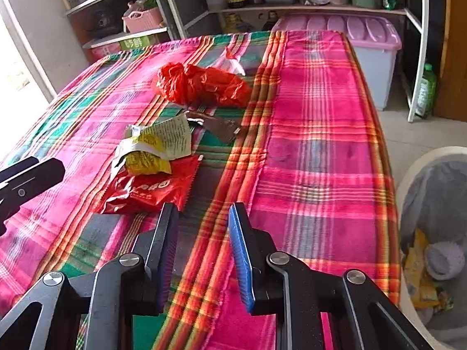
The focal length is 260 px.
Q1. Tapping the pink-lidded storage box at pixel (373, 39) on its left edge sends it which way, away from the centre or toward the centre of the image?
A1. Away from the centre.

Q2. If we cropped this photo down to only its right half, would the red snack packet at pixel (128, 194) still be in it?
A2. No.

